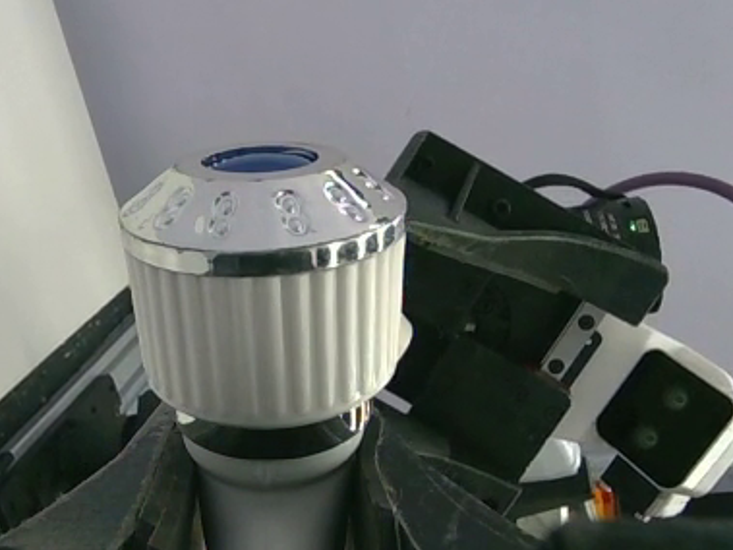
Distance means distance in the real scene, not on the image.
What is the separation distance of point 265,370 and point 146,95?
76.3 cm

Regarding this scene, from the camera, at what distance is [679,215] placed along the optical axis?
795mm

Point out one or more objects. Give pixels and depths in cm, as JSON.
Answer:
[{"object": "silvery blue-dotted knob", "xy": [263, 297], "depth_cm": 9.0}]

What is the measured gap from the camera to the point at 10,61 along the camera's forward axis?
620 mm

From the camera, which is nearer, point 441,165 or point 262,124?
point 441,165

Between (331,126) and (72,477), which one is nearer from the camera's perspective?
(72,477)

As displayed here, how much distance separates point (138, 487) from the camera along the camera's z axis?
0.292 feet

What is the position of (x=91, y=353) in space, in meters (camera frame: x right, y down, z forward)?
(-0.251, 0.071, 0.670)

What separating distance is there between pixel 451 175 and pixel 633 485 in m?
0.135

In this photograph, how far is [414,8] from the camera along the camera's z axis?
2.461 ft

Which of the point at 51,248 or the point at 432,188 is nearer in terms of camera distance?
the point at 432,188

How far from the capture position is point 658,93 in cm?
75.8

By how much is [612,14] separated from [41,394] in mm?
612

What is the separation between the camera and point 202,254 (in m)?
0.088

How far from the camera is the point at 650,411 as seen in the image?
28.7 centimetres

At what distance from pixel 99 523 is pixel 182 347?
2.5 cm

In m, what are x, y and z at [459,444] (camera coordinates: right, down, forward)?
(0.034, 0.063, 0.285)

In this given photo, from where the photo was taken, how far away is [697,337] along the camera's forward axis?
2.741 ft
